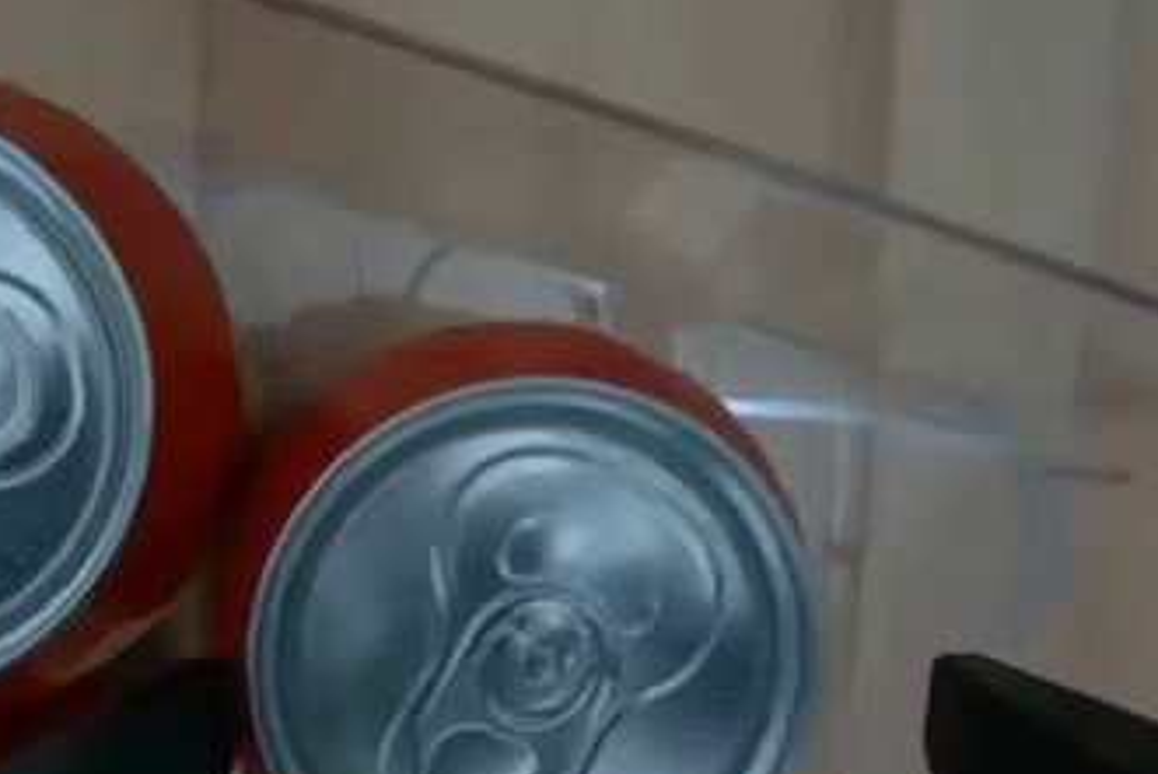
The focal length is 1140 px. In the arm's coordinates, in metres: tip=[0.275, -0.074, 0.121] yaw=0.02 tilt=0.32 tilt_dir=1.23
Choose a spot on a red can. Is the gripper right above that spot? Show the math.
Red can: at (470, 358)
Going straight down, the gripper lands at: (569, 710)
Error right in the image ≈ -0.008 m
Error up in the image ≈ 0.035 m
Image right, in the arm's axes = (cos(yaw), sin(yaw)) = (cos(0.02), sin(0.02)) = (1.000, 0.020)
Image up, in the arm's axes = (-sin(yaw), cos(yaw)) = (-0.020, 1.000)
Move = error right × image right + error up × image up = -0.008 × (1.000, 0.020) + 0.035 × (-0.020, 1.000) = (-0.009, 0.035) m
Target = tip + move = (0.275, -0.074) + (-0.009, 0.035) = (0.266, -0.039) m
Distance to move = √((-0.009)² + 0.035²) = 0.036 m
Lined up (within 0.02 m)? 0.036 ≥ 0.02, so no
